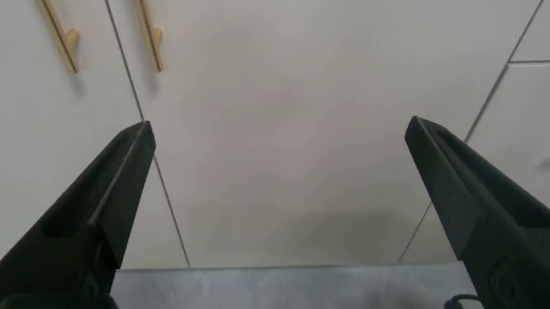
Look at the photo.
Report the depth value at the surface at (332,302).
approx. 690 millimetres
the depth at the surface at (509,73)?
approx. 344 millimetres
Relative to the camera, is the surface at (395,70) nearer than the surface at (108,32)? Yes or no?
no
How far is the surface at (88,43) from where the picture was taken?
approx. 283 millimetres
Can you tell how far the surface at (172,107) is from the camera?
approx. 342 millimetres
